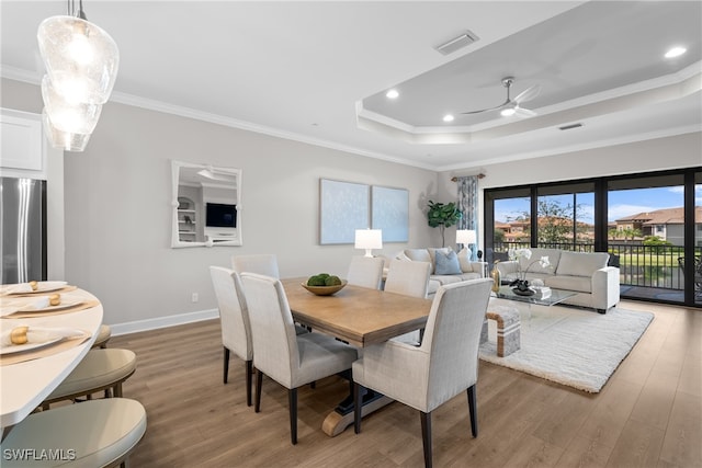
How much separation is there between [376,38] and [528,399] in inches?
118

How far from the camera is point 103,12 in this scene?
239 centimetres

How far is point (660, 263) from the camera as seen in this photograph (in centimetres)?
549

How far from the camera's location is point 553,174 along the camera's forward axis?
20.4ft

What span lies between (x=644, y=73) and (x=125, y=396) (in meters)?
5.90

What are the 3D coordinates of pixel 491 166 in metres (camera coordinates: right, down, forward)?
(2.96, -1.43, 7.04)

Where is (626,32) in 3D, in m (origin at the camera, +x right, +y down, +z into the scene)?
(2.37, -1.74, 2.89)

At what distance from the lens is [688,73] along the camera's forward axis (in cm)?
367

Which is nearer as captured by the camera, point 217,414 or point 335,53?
point 217,414

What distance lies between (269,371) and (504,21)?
2.88 m

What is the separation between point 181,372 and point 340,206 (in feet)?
12.1

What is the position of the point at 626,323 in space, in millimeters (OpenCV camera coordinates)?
(3407, 1111, 4148)

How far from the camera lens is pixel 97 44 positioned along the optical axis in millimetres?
1616

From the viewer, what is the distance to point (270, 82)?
3.51 metres

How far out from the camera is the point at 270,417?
7.24 ft

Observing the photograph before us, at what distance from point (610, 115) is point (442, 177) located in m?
3.74

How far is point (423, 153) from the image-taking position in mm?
6559

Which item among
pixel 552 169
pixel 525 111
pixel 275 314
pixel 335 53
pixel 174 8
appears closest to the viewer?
pixel 275 314

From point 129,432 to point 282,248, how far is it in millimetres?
4077

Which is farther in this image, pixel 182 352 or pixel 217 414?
pixel 182 352

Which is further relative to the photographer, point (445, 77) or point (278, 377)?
point (445, 77)

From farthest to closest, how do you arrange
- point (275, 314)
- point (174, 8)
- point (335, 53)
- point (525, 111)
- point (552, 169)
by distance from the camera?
point (552, 169)
point (525, 111)
point (335, 53)
point (174, 8)
point (275, 314)

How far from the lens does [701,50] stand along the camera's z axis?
10.7 feet
